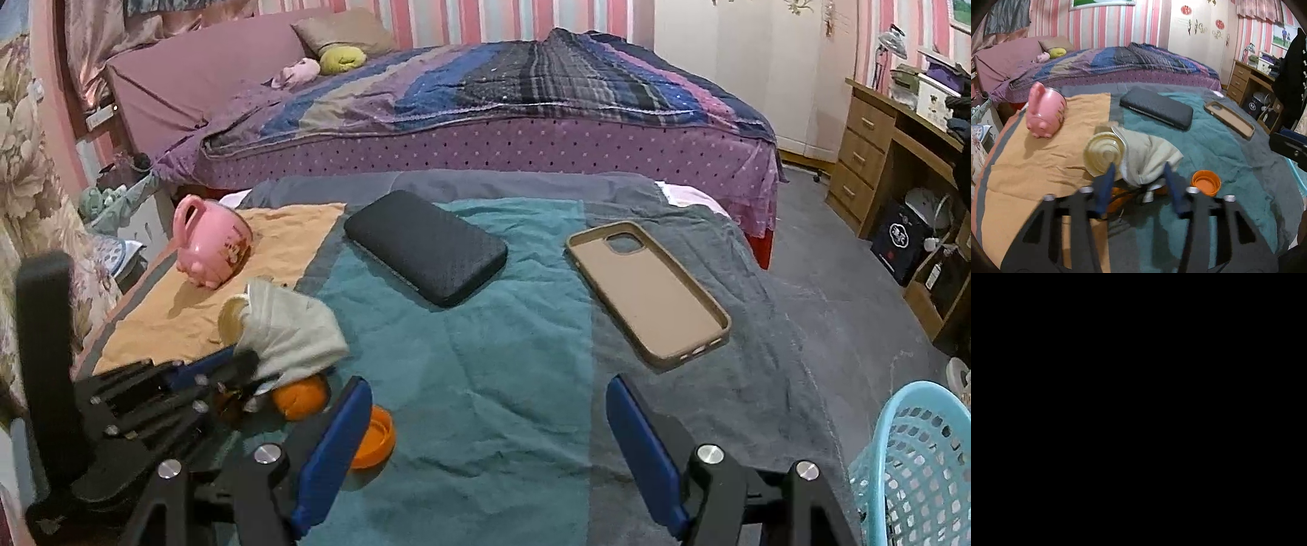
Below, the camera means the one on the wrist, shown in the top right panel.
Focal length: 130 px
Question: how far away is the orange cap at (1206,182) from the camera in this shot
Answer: Around 14.6 centimeters.

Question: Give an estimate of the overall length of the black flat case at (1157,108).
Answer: Around 15.4 centimeters.

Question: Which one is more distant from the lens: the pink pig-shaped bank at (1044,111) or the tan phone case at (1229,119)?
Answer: The tan phone case.

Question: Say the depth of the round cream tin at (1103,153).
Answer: Around 15.4 centimeters.

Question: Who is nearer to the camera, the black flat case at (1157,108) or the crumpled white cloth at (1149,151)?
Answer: The crumpled white cloth.

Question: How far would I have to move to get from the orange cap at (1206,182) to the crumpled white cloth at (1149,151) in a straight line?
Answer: Around 9.0 centimeters.

